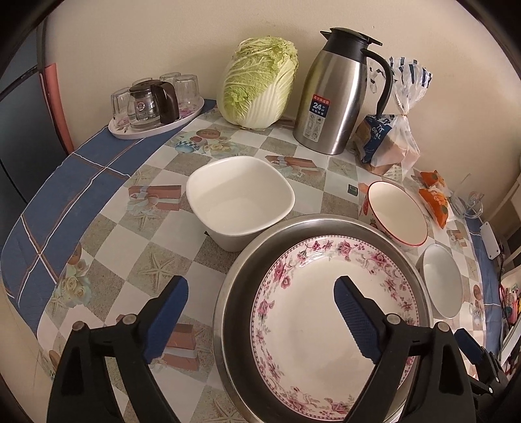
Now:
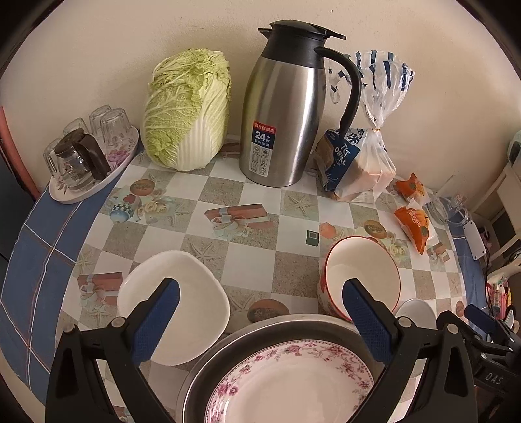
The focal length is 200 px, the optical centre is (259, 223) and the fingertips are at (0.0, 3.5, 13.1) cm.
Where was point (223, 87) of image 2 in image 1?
[293, 66]
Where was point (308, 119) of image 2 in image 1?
[353, 100]
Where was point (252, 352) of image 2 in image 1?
[313, 235]
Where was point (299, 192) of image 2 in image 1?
[341, 160]
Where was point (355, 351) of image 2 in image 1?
[397, 264]
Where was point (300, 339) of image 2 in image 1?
[352, 237]
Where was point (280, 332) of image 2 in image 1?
[336, 227]
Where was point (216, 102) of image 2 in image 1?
[286, 76]
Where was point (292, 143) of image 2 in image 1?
[338, 118]
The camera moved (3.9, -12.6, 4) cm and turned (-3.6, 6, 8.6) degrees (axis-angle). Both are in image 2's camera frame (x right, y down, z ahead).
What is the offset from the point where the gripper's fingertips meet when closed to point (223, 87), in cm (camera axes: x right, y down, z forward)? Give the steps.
In image 1: (293, 66)
Lens distortion: too large to triangulate
Depth ~ 23.3 cm
Right of the camera ~ -5.1 cm
Down from the camera ~ -19.4 cm
From the fingertips = (right, down, depth) - fingertips = (-5.1, -19.4, 23.3) - (0.0, 3.5, 13.1) = (-5.1, -22.9, 10.2) cm
If I closed now, would that point be between the fingertips? no
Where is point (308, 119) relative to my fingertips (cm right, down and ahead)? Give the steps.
In image 1: (353, 100)
Lens distortion: too large to triangulate
Depth ~ 25.9 cm
Right of the camera ~ 7.2 cm
Down from the camera ~ -15.4 cm
From the fingertips = (right, down, depth) - fingertips = (7.2, -15.4, 25.9) - (0.0, 3.5, 13.1) = (7.2, -18.9, 12.8) cm
If I closed now, would that point be between the fingertips? no
